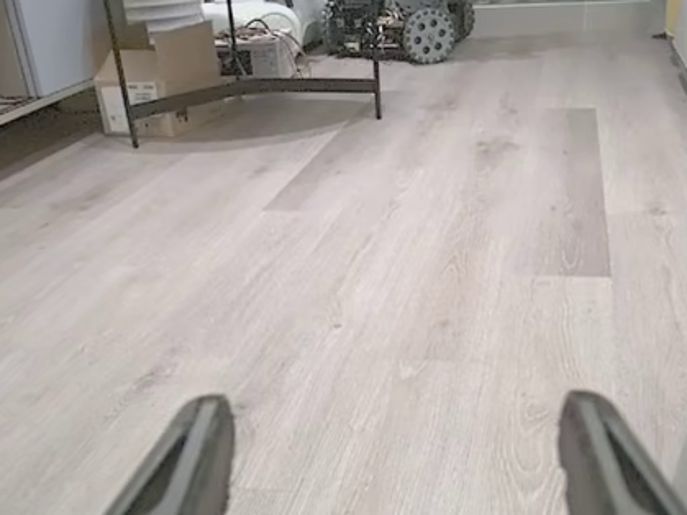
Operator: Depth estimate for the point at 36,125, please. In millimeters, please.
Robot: 2893 millimeters.
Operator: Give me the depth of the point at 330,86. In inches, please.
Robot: 103.9 inches.
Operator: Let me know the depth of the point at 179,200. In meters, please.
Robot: 1.970 meters.
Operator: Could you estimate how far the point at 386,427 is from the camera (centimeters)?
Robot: 103.6 centimeters.
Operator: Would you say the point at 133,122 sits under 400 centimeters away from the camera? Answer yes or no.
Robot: Yes.
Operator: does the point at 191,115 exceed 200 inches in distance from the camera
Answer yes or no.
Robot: No.
